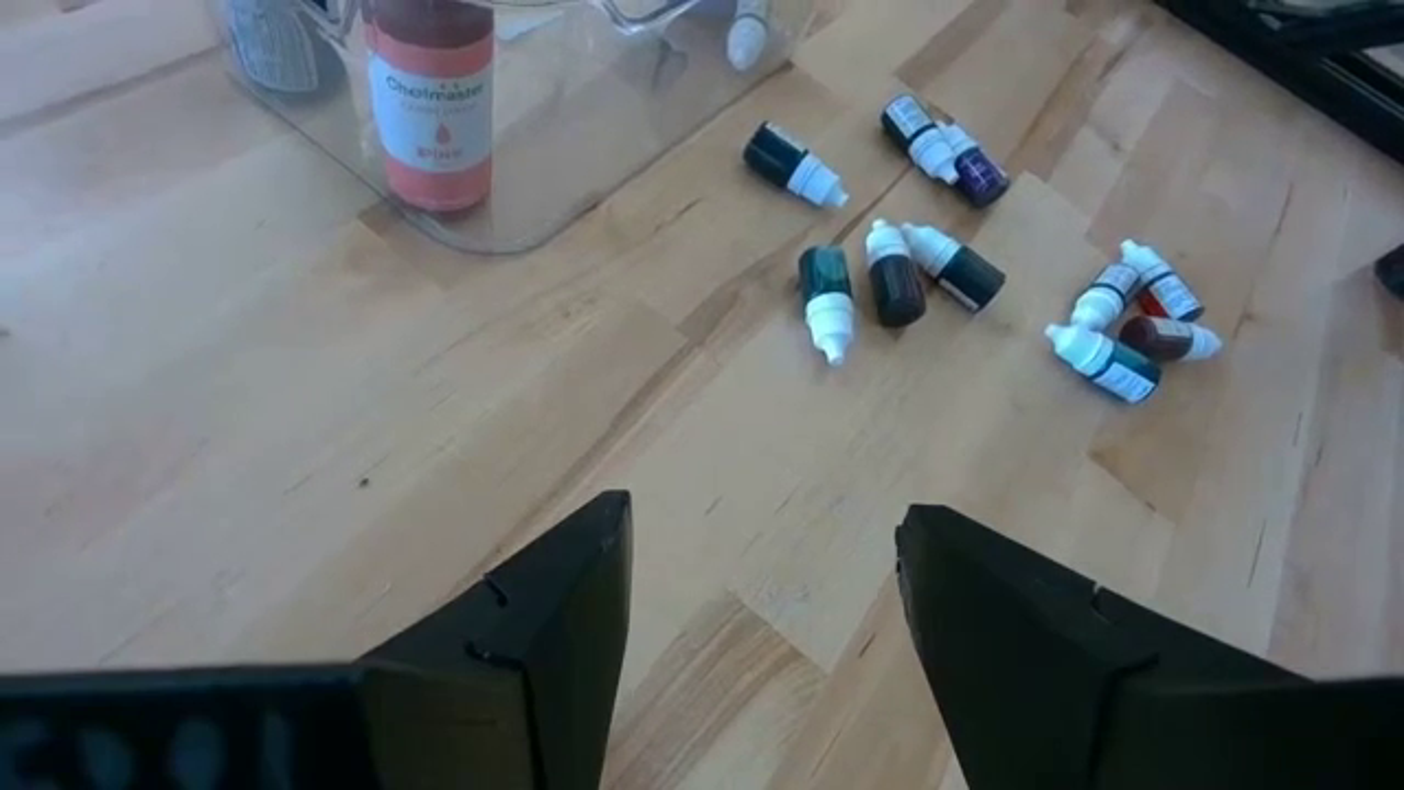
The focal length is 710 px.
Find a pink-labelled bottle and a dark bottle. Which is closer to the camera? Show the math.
Pink-labelled bottle: at (426, 34), depth ≈ 19.4 cm
Dark bottle: at (900, 295), depth ≈ 27.7 cm
Comparison: 19.4 < 27.7
Closer to the camera: pink-labelled bottle
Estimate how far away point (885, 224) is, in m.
0.296
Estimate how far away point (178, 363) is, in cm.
20.6
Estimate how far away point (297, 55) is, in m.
0.245
